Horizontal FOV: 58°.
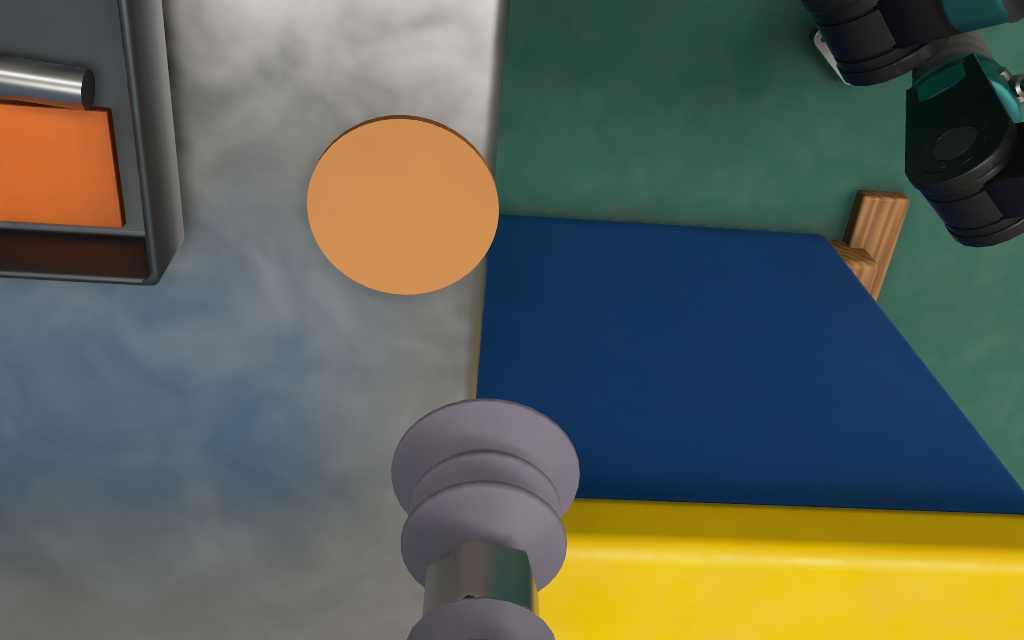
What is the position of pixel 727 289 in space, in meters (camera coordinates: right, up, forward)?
(0.273, 0.039, 1.174)

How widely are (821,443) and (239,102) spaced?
710mm

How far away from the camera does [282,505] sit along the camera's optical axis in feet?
1.56

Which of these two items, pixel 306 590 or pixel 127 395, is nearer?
pixel 127 395

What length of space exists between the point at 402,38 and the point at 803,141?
3.425ft

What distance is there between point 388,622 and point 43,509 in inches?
7.52

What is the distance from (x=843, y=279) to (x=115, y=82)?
1055mm

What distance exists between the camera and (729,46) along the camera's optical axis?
1.22 m

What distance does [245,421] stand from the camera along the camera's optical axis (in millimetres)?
446

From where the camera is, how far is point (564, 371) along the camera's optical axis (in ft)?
3.20

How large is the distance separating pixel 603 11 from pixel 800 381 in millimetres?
534

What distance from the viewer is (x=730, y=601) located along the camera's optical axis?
0.77m

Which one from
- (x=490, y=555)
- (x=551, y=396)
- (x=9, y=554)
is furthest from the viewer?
(x=551, y=396)

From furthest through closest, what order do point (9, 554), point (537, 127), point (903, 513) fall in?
1. point (537, 127)
2. point (903, 513)
3. point (9, 554)

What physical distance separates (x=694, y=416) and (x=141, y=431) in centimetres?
60.3

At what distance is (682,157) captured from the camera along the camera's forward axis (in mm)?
1293

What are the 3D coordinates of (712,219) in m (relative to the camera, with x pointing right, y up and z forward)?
(0.291, 0.146, 1.345)

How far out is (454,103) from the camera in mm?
372

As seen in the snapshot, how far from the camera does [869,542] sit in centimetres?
76.9

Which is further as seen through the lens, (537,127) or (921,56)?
(537,127)

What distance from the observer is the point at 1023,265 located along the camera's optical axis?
4.625ft

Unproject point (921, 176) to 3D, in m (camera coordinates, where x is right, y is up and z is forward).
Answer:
(0.378, 0.132, 0.855)

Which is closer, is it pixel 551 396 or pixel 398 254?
pixel 398 254
